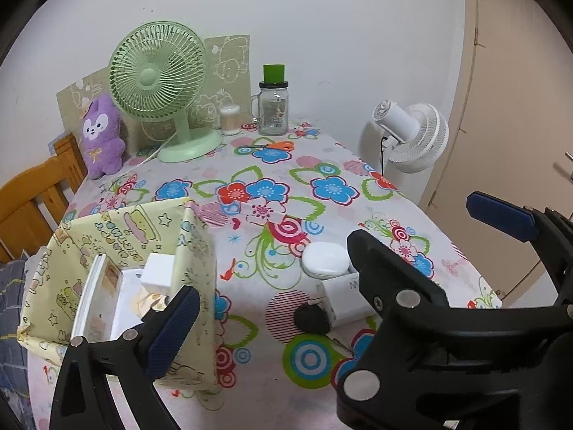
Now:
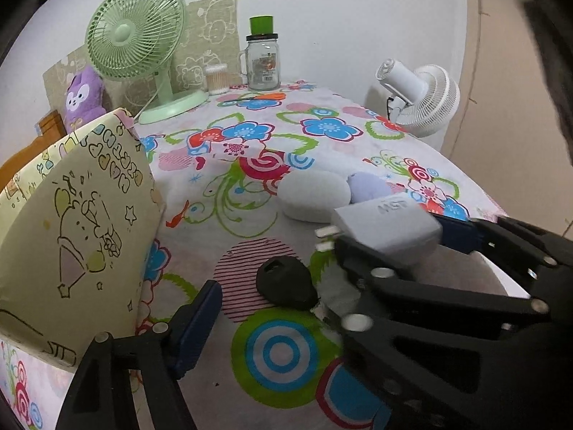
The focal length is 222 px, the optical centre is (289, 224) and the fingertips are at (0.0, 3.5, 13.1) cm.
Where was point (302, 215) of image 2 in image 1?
[318, 275]
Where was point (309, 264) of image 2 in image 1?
[324, 308]
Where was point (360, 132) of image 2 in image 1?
[357, 194]
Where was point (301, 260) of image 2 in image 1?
[319, 306]
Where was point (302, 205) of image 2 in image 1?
[317, 270]
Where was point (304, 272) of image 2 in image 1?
[321, 313]
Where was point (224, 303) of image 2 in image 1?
[274, 332]
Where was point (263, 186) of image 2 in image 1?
[289, 250]
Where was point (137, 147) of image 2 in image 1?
[203, 227]
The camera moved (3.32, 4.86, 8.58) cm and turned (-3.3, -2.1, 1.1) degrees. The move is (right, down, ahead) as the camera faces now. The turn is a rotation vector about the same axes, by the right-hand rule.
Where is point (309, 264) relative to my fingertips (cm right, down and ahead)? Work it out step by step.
Match in image 1: (324, 308)
Lens distortion: too large to triangulate
Estimated depth ≈ 13.7 cm
Right of the camera = (x − centre x) × depth ÷ focal length = (309 − 289) × 13.7 ÷ 222 = 1.2 cm
Down from the camera = (y − centre y) × depth ÷ focal length = (264 − 224) × 13.7 ÷ 222 = 2.5 cm
Offset = (right, down, depth) − fingertips = (1.2, 2.5, 13.7) − (0.0, 3.5, 13.1) = (1.2, -1.0, 0.6) cm
Between the fingers? maybe
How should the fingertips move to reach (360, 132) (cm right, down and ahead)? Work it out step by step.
Match in image 1: (357, 194)
Lens distortion: too large to triangulate
Estimated depth ≈ 26.9 cm
Right of the camera ≈ 9.5 cm
Down from the camera ≈ -12.3 cm
Offset = (right, down, depth) − fingertips = (9.5, -12.3, 26.9) − (0.0, 3.5, 13.1) = (9.5, -15.8, 13.8) cm
Between the fingers? no
